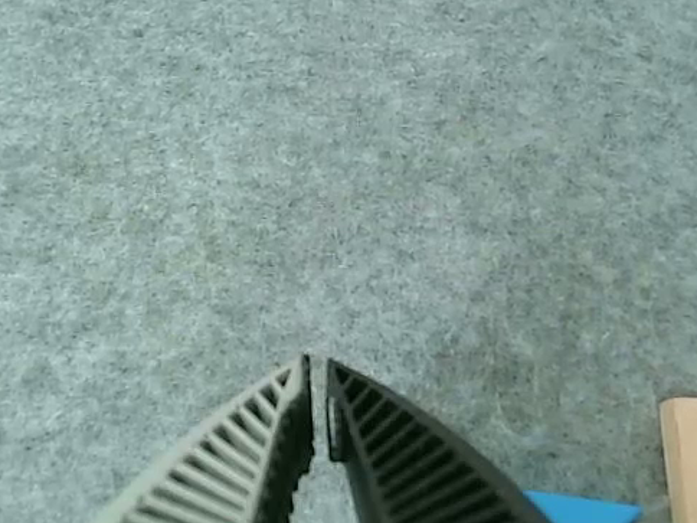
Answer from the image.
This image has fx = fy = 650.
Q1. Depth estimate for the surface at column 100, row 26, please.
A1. Roughly 27.4cm

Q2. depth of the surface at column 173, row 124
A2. Roughly 25.0cm

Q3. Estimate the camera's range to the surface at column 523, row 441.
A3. Roughly 19.1cm

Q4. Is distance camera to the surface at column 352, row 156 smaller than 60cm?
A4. Yes

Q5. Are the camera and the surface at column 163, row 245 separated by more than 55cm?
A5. No

